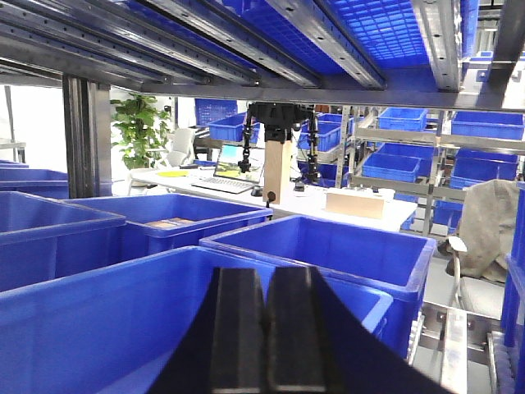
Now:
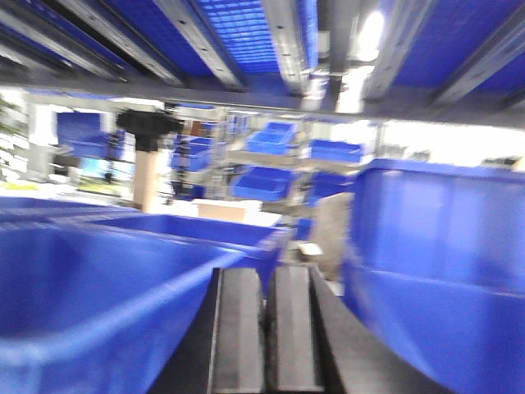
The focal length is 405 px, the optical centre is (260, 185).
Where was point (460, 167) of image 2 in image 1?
out of view
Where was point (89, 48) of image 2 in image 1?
[225, 57]
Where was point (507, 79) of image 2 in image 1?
out of view
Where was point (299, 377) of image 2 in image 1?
moved
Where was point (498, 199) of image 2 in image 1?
out of view
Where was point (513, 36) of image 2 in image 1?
out of view
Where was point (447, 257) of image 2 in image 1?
out of view
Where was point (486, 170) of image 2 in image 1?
out of view
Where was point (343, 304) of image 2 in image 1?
on the gripper
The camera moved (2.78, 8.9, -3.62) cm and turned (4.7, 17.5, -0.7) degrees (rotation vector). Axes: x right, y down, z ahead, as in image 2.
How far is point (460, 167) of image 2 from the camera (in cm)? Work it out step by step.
Same point in image 1: out of view, so can't triangulate
Depth by eye: about 54.1 cm
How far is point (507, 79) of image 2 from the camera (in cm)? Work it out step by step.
Same point in image 1: out of view, so can't triangulate
Depth by eye: about 74.6 cm
